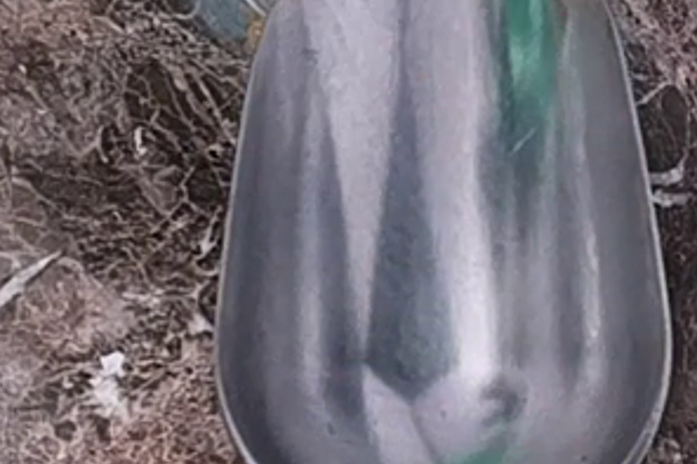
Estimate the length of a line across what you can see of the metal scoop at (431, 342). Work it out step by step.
True size ~ 5.7 cm
Edges: (217, 342), (667, 342)
Size in the image = 667 - 217 = 450 px
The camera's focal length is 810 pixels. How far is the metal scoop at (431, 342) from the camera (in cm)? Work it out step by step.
Depth = focal length * true size / size in the image = 810 * 5.7 / 450 = 10.3 cm
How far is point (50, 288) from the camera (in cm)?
18.6
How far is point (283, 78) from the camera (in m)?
0.109
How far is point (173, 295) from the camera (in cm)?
19.9
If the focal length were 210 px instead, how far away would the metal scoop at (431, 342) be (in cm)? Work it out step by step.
Depth = focal length * true size / size in the image = 210 * 5.7 / 450 = 2.7 cm
